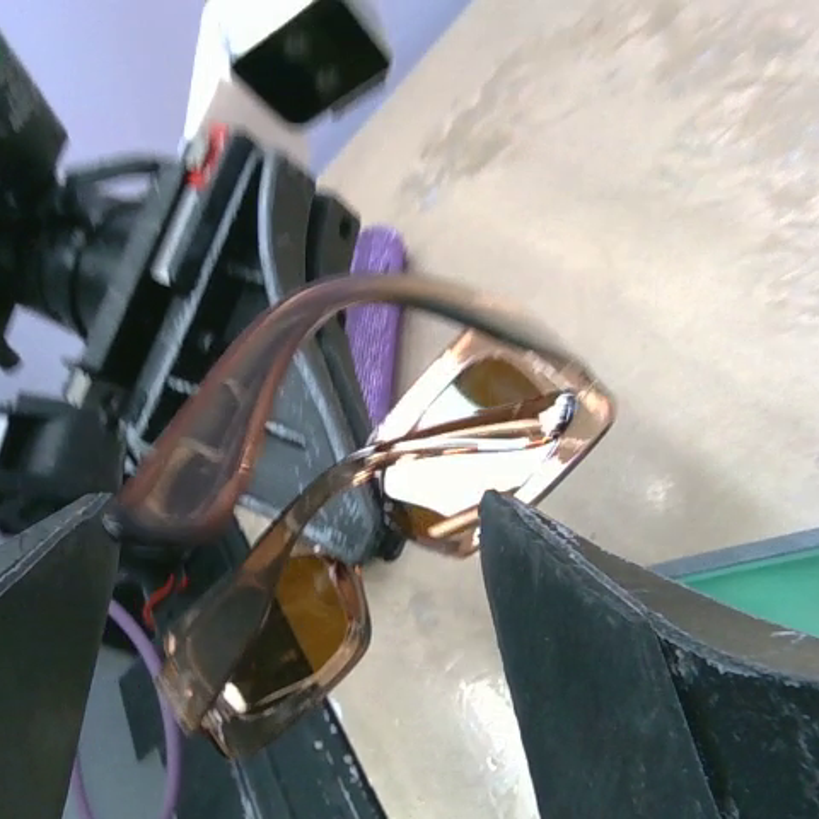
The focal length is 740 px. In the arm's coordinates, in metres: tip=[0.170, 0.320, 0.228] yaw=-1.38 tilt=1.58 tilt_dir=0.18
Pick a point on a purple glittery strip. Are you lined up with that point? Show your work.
Purple glittery strip: pixel (379, 256)
Where the gripper would land if it went straight down: (677, 804)
Error right in the image ≈ -0.058 m
Error up in the image ≈ 0.337 m
Image right, in the arm's axes = (cos(yaw), sin(yaw)) = (cos(-1.38), sin(-1.38)) = (0.190, -0.982)
Image up, in the arm's axes = (-sin(yaw), cos(yaw)) = (0.982, 0.190)
Move = error right × image right + error up × image up = -0.058 × (0.190, -0.982) + 0.337 × (0.982, 0.190) = (0.320, 0.121) m
New position = tip + move = (0.170, 0.320) + (0.320, 0.121) = (0.490, 0.441) m
Length of the move = √(0.320² + 0.121²) = 0.342 m
Lined up (within 0.02 m)? 0.342 ≥ 0.02, so no
